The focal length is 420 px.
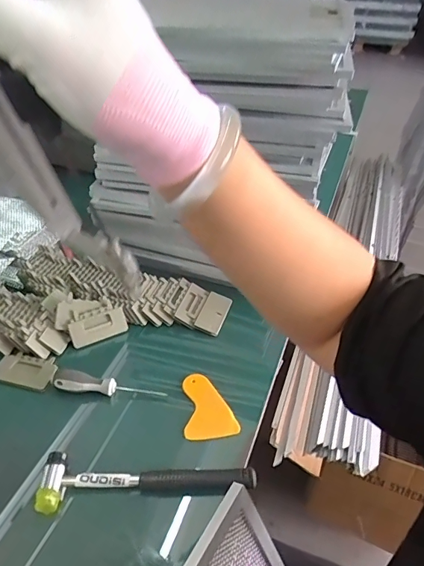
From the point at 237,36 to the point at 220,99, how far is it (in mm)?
75

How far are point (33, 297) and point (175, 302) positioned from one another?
0.733 feet

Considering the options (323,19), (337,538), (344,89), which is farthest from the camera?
(337,538)

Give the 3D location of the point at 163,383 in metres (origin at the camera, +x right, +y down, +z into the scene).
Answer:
(-0.113, 0.232, 0.971)

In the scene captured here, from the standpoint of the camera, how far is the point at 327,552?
3.779 feet

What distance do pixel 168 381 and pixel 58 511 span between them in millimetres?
499

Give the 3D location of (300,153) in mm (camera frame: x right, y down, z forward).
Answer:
(121, -178, 577)

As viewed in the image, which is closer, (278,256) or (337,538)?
(278,256)

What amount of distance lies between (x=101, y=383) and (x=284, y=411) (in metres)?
0.312

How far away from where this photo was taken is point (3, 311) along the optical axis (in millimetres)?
640

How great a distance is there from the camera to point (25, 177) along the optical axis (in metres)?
0.277

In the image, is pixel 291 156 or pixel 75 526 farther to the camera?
pixel 75 526

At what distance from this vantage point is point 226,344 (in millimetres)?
817

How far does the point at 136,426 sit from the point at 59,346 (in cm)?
43.6

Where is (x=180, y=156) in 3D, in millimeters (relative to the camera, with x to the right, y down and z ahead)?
(-16, -64, 212)

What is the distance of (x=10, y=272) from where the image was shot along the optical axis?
727 mm

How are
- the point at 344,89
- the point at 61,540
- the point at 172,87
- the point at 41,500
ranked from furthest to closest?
the point at 61,540
the point at 344,89
the point at 41,500
the point at 172,87

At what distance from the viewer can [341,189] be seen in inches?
59.29

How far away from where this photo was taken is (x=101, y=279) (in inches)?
27.70

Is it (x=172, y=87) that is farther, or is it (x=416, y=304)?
(x=416, y=304)

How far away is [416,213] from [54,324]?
49.07 inches

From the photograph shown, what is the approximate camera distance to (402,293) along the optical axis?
0.993 feet

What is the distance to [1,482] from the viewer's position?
2.188ft
